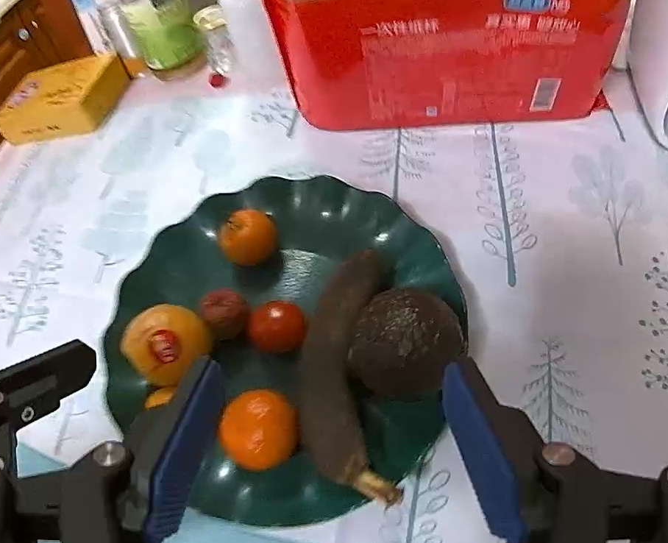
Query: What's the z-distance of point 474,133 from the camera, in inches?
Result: Close to 14.4in.
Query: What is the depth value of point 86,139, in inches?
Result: It's 17.6in away.
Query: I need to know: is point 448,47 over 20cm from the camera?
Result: Yes.
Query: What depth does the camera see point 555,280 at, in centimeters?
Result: Around 28.7cm.
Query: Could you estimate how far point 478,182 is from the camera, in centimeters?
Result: Close to 33.8cm.
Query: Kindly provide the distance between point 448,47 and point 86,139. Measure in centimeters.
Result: About 40.4cm apart.
